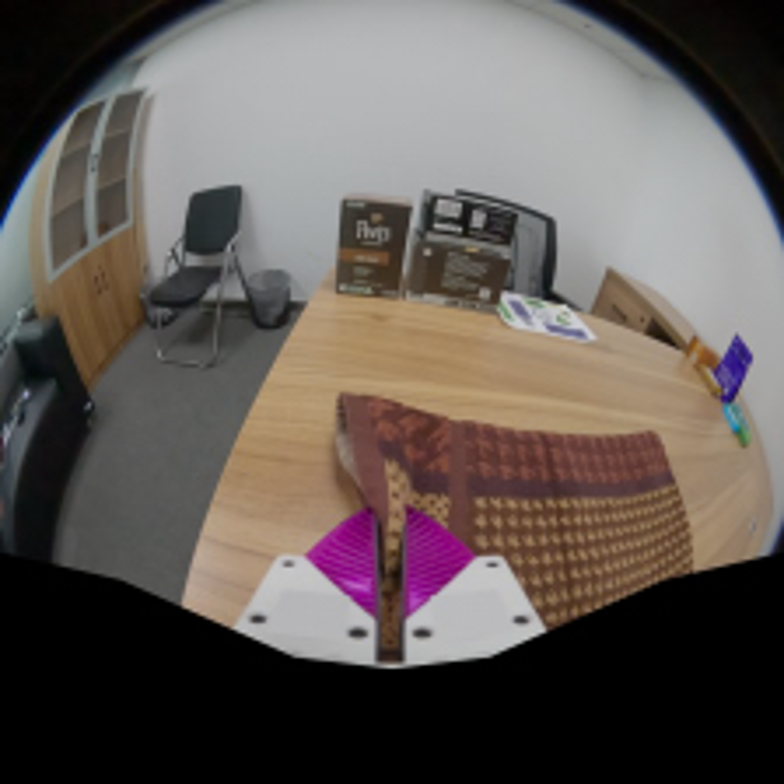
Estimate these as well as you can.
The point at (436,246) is 0.09 m above the table.
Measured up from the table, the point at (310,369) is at 0.00 m.
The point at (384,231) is 0.10 m above the table.
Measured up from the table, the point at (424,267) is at 0.06 m.
